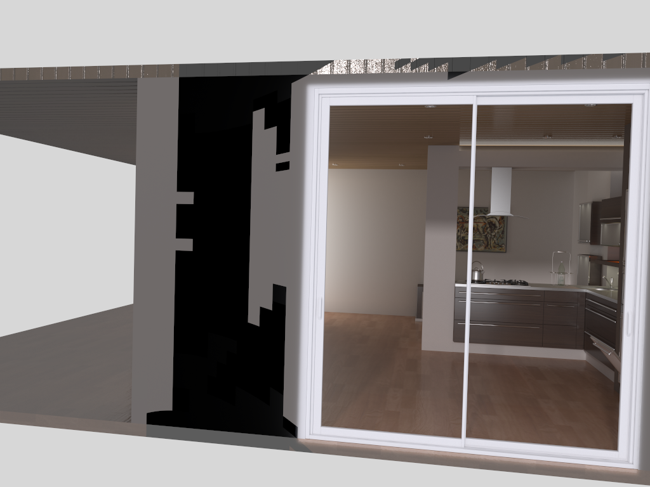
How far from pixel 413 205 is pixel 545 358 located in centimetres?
403

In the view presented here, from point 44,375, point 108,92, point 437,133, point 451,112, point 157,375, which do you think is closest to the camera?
point 157,375

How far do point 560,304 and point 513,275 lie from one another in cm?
302

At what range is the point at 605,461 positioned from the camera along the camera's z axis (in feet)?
12.7

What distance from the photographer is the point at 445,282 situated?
24.2 feet

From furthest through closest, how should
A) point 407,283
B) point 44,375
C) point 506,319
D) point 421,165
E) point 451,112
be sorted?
1. point 407,283
2. point 421,165
3. point 506,319
4. point 44,375
5. point 451,112

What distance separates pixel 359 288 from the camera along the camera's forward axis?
10532 mm

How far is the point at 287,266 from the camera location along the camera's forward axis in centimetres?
419

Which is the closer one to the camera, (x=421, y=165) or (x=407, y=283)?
(x=421, y=165)

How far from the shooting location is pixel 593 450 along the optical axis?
3.90 m

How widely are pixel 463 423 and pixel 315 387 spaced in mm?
1095

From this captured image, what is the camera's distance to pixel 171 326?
14.3ft

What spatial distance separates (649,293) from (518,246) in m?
6.39

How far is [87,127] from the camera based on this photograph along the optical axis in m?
6.73

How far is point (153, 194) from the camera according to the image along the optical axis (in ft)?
14.3

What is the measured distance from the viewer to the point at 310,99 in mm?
4131

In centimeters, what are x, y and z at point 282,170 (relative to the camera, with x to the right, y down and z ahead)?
(-31, -54, 418)

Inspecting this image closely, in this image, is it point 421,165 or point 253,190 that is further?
point 421,165

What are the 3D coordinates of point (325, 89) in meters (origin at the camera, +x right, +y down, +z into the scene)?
(0.01, -1.13, 4.11)

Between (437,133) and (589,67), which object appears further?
(437,133)

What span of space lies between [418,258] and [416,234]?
1.42 ft

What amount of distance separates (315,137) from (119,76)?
1644 mm

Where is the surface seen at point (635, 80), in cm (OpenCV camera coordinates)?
(207, -109, 376)
